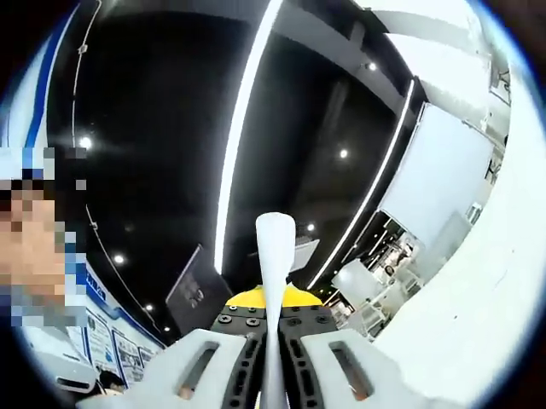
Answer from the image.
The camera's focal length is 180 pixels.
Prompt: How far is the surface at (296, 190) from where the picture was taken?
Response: Maybe 3.02m.

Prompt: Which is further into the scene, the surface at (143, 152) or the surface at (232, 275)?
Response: the surface at (232, 275)

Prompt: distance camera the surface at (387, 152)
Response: Roughly 3.34m from the viewpoint.

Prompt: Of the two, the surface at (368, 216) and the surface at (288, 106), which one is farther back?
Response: It would be the surface at (368, 216).

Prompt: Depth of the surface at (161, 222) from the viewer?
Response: The depth is 2.18m.

